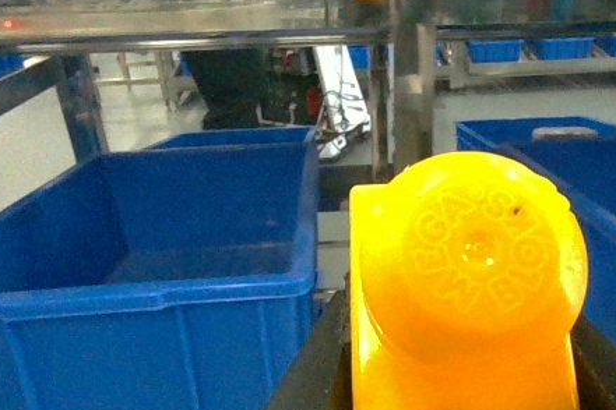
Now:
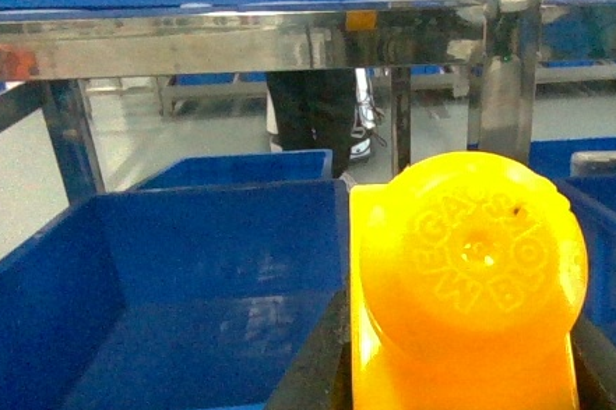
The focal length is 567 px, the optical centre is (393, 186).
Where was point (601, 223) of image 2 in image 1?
hidden
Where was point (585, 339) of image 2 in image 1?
on the gripper
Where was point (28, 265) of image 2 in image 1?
[47, 203]
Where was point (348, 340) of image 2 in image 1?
on the gripper
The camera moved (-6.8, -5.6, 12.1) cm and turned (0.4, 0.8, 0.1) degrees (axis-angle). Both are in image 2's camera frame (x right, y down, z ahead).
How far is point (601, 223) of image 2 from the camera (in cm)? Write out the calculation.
Match in image 1: hidden, so can't triangulate
Depth by eye ≈ 65.9 cm
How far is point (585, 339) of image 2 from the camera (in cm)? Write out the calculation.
Match in image 1: it moves with the camera, so can't triangulate
Depth by eye ≈ 8.1 cm
